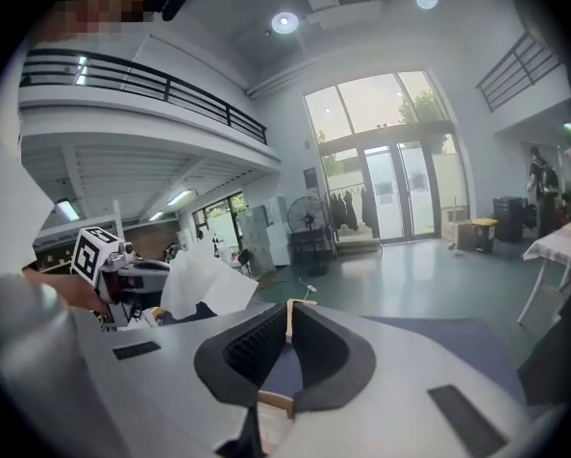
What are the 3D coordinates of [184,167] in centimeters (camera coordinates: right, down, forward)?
(-198.6, -118.5, 238.9)

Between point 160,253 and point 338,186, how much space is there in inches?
265.18

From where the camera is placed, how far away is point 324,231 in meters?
3.139

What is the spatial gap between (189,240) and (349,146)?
20.760 feet

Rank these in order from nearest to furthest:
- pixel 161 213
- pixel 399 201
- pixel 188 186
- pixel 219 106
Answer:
pixel 219 106, pixel 399 201, pixel 188 186, pixel 161 213

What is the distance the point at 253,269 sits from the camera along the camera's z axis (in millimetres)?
4156

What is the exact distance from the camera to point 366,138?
287.0 centimetres

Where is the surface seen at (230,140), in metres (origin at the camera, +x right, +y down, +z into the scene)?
(-0.964, -1.514, 2.196)

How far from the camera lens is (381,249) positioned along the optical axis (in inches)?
112.40

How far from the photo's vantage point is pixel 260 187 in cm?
398.0

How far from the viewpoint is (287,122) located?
10.828ft

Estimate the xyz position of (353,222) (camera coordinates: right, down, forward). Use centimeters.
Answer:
(152.0, -14.0, 304.8)

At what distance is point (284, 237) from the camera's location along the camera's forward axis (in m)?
3.490

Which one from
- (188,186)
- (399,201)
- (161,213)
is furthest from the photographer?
(161,213)

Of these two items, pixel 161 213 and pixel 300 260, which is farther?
pixel 161 213

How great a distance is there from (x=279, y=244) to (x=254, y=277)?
1.168m

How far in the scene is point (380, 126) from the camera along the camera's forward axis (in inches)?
104.90

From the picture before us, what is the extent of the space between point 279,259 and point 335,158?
2.917 metres

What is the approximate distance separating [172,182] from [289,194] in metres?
2.780

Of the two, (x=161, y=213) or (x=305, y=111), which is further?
(x=161, y=213)

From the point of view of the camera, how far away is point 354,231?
3.344 metres

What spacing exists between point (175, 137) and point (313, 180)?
2863mm
